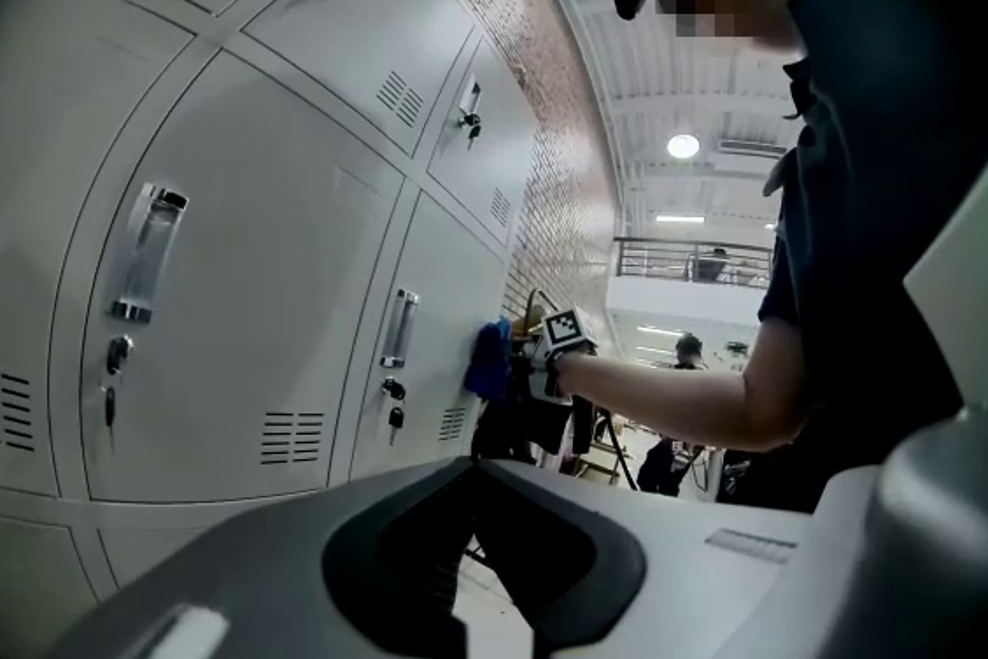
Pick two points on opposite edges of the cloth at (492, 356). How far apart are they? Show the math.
True span ~ 16.4 cm
Opposite edges: (481, 399), (504, 318)
Span in pixels = sqrt((504 - 481)**2 + (399 - 318)**2) = 84 px
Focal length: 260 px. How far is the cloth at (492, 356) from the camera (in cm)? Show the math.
Depth = focal length * true span / span in pixels = 260 * 16.4 / 84 = 50.8 cm
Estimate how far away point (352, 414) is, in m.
0.307
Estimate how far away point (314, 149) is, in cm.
21.8
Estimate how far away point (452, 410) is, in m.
0.479
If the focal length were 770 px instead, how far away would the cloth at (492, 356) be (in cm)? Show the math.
Depth = focal length * true span / span in pixels = 770 * 16.4 / 84 = 150.3 cm
